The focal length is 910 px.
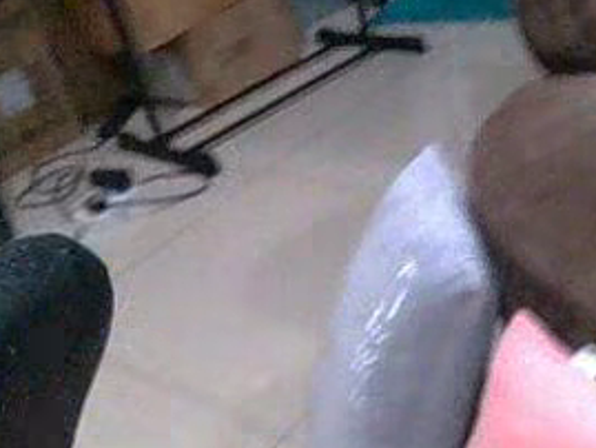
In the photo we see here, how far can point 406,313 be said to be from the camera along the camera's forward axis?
791 mm

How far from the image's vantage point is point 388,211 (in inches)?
34.69

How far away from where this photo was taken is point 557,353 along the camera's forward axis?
71.5 centimetres

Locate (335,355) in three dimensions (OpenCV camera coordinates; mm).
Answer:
(38, 129, 890)

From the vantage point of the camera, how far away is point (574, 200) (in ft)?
2.386

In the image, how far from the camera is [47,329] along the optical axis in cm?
8.5

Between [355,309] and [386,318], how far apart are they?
0.197 ft

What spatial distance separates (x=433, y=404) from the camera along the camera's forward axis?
0.823 meters

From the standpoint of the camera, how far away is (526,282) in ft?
2.475

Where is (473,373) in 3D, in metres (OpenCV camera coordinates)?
(0.156, 0.133, 0.804)

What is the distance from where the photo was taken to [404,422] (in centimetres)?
83.7

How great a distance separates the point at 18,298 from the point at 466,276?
705 mm

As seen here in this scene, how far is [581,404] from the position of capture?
0.657m

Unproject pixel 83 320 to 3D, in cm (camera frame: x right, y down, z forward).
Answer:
(-2.2, 1.0, 9.5)

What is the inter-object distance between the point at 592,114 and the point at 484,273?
0.190 meters
